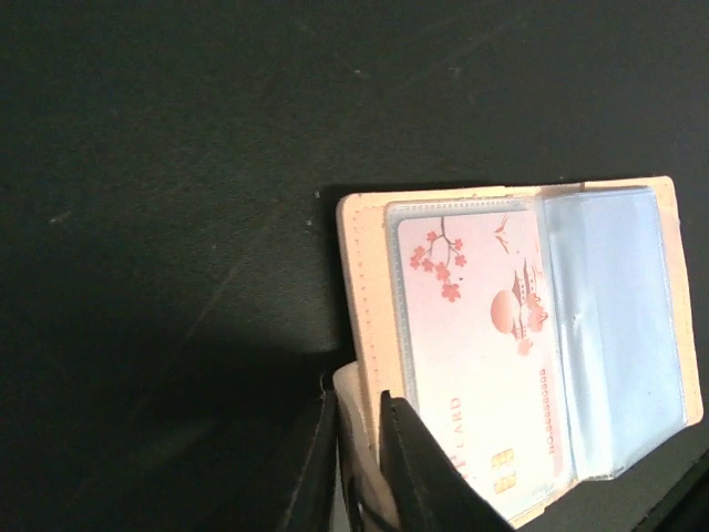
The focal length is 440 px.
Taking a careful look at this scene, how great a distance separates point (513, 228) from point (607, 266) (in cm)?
4.8

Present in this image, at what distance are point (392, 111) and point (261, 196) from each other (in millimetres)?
47

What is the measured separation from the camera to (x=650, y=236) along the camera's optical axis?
6.87 inches

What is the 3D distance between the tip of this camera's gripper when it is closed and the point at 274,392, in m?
0.022

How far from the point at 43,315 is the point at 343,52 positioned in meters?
0.095

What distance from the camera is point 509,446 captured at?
13.1 cm

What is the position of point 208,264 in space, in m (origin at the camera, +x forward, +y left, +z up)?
(0.099, 0.033, 0.001)

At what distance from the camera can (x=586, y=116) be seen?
0.167 metres

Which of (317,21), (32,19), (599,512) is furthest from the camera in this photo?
(599,512)

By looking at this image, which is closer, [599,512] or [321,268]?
[321,268]

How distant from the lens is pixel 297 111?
111 millimetres

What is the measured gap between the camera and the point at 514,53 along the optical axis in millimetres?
150

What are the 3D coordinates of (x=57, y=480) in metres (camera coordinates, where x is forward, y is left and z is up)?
(0.083, 0.058, -0.041)

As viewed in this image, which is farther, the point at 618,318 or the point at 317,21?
the point at 618,318

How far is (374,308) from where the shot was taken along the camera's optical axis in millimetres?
113

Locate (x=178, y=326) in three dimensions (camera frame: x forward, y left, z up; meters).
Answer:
(0.095, 0.039, -0.012)

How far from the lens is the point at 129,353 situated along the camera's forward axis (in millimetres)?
90

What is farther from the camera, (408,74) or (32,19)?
(408,74)

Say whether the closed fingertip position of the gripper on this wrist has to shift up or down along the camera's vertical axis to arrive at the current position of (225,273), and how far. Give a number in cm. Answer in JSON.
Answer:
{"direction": "up", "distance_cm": 3.2}

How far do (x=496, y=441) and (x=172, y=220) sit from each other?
0.357ft

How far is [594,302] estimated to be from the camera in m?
0.153

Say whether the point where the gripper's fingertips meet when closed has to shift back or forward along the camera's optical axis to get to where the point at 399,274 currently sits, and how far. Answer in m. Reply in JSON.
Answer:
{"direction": "forward", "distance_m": 0.022}

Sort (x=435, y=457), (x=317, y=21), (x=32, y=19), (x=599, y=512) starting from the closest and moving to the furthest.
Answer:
1. (x=435, y=457)
2. (x=32, y=19)
3. (x=317, y=21)
4. (x=599, y=512)

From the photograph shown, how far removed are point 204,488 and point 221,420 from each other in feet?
0.049

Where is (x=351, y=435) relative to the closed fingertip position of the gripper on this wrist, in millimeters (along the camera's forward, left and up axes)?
(9, 2, -7)

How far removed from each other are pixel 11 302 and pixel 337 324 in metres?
0.069

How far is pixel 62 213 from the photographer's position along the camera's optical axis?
8.6cm
